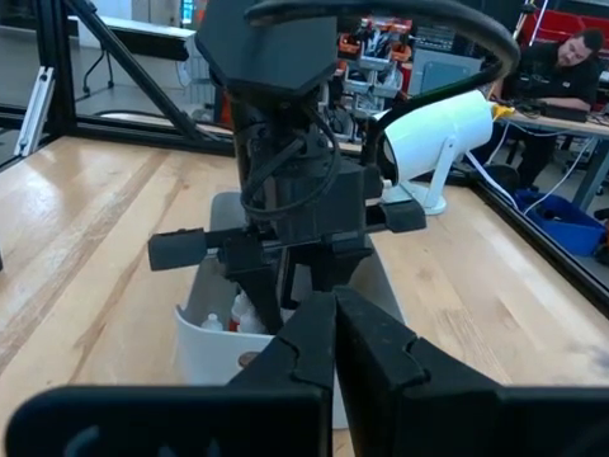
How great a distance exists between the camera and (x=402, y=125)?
1.840 ft

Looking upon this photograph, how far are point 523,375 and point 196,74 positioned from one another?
2.652m

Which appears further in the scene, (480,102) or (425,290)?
(480,102)

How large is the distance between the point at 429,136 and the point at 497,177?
0.234m

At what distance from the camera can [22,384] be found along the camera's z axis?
262 mm

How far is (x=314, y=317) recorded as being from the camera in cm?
8.4

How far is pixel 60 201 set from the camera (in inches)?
18.94

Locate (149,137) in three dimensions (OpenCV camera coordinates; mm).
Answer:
(-265, -154, 693)

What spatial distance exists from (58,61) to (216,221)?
464mm

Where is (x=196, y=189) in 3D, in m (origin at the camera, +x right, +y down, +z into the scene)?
(-0.151, -0.054, 0.569)

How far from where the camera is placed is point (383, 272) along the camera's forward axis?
12.11 inches

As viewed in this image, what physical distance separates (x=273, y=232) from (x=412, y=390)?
7.64 inches

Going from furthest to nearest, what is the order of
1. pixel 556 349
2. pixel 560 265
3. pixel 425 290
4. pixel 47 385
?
pixel 560 265, pixel 425 290, pixel 556 349, pixel 47 385

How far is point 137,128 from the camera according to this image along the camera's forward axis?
72.2 centimetres

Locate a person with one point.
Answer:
(576, 57)

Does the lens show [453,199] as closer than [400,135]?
No

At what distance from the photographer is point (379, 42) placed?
6.938 ft

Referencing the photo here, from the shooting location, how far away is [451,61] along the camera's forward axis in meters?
2.160
